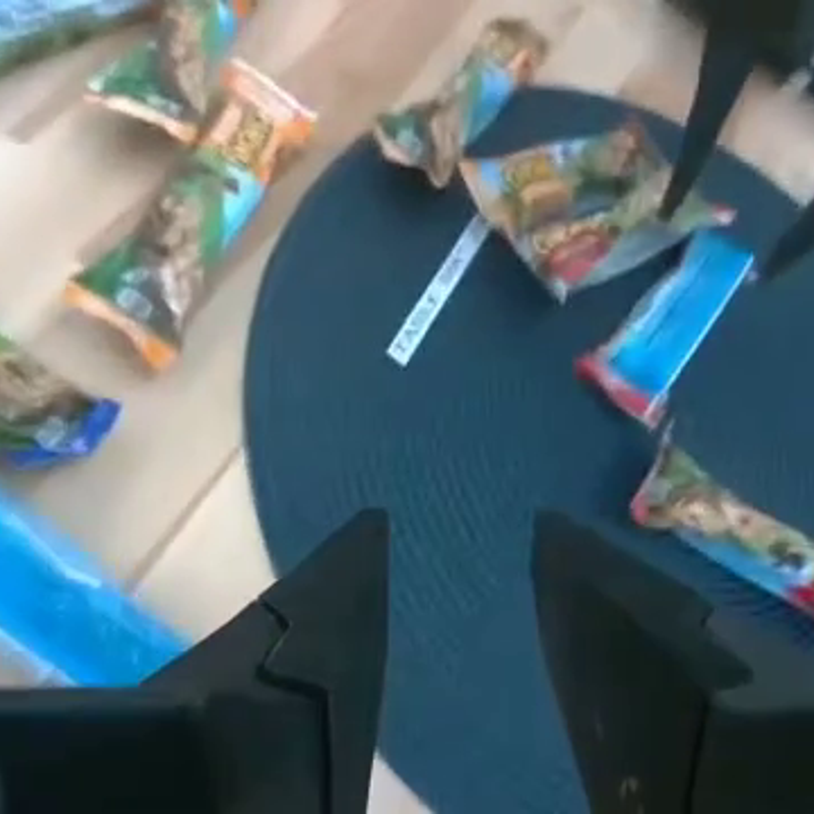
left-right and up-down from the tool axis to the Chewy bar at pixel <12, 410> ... Left by 4.9 inches, down by 0.8 inches
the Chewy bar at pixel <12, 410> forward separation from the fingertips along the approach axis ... 4.3 inches
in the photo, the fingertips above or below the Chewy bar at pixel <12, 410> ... Below
